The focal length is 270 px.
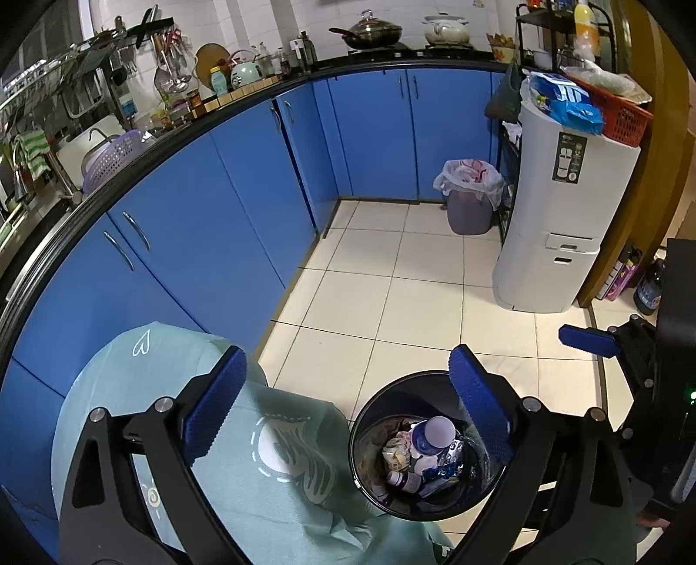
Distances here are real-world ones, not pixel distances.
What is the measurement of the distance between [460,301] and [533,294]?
0.943 feet

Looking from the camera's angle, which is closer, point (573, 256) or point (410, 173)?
point (573, 256)

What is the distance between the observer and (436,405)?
0.449 metres

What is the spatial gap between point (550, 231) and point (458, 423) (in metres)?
0.570

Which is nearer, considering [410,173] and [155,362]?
[155,362]

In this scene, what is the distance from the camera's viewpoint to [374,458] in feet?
1.409

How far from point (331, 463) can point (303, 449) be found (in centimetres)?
7.6

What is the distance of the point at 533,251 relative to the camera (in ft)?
2.194

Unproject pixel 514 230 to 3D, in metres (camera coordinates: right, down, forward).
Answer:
(0.536, -0.157, 0.731)

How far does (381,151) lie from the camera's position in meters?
1.227

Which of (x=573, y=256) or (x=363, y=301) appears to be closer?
(x=573, y=256)

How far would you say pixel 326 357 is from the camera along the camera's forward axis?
90.6 centimetres

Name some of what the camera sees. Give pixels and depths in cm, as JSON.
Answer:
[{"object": "white liner", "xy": [491, 187], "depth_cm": 96.5}, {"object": "teal cloth", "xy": [131, 391], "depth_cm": 25.5}, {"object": "tall white appliance", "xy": [560, 209], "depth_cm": 52.7}, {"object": "round black trash bin", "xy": [359, 434], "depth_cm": 33.6}, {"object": "white-capped bottle", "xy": [435, 432], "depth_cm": 43.6}]

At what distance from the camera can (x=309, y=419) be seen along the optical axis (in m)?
0.346

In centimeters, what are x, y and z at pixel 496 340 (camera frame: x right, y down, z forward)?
(51.6, 21.3, 81.2)

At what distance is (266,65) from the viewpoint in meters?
1.072

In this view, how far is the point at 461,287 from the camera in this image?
999mm

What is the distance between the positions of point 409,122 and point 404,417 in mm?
1171
